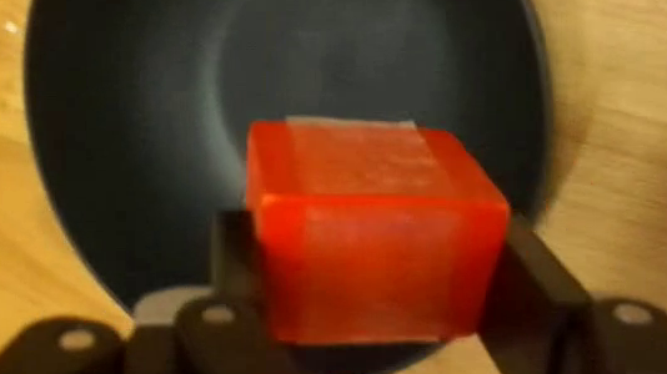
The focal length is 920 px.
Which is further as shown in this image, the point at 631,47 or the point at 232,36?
the point at 232,36

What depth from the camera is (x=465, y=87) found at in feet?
0.952

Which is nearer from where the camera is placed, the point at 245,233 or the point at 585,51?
the point at 245,233

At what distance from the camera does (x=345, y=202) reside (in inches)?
5.94

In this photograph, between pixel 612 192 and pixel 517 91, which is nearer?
pixel 517 91

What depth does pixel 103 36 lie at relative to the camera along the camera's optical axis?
303 millimetres

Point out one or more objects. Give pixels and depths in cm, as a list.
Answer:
- bowl (311, 26): 31.2 cm
- red block (380, 256): 15.5 cm

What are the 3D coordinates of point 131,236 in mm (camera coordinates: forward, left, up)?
(308, 69, -17)

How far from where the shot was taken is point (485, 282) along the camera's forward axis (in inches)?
6.37

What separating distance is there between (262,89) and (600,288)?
128 mm

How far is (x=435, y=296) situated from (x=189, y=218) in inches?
6.95

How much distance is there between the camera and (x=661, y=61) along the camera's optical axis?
0.282 m

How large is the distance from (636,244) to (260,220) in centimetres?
18.0

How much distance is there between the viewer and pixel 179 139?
0.324 meters

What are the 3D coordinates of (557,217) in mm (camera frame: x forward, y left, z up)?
(303, -70, -10)

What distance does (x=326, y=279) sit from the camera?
15.4cm

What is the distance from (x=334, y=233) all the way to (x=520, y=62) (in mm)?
121

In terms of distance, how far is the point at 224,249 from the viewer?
0.148 meters
